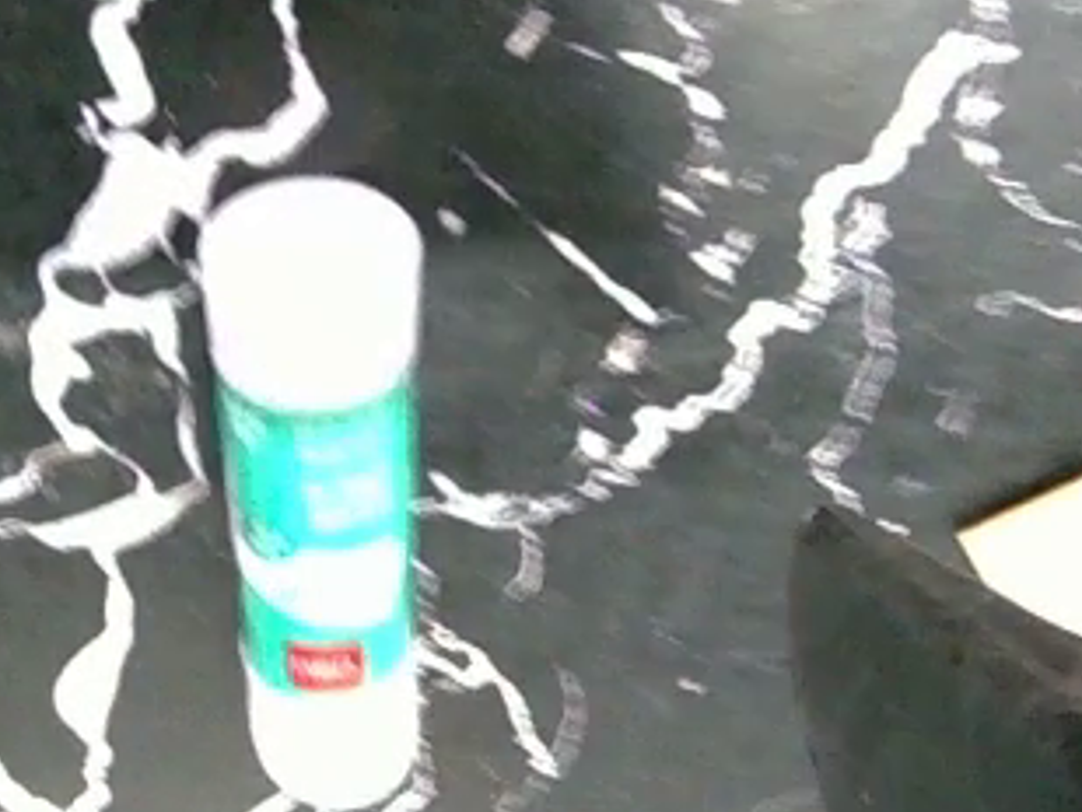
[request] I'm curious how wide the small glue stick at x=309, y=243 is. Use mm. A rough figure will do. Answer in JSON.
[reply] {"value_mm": 18}
